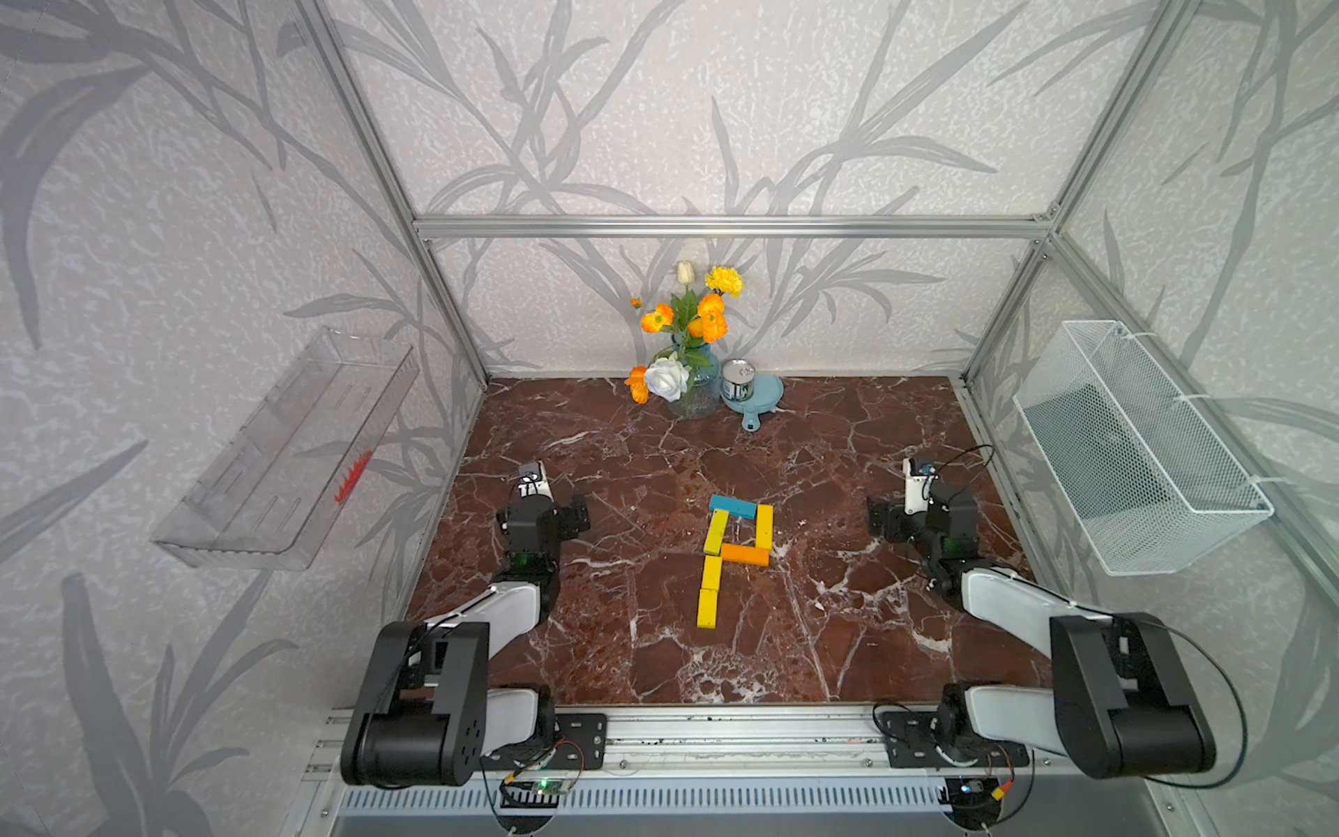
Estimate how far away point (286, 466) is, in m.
0.706
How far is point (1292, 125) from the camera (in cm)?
59.7
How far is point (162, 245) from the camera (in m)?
0.541
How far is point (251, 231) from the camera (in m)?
0.648
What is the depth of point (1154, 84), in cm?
76.7
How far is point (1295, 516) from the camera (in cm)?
57.3
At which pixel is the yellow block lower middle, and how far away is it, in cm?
(713, 563), 92.1 cm
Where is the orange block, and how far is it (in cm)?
(731, 552), 93.8 cm
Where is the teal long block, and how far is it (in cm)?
(739, 508), 99.3 cm
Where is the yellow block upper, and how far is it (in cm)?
(715, 533), 95.9 cm
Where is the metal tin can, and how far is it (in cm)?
(739, 374), 116.2 cm
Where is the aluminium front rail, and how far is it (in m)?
(681, 745), 0.762 m
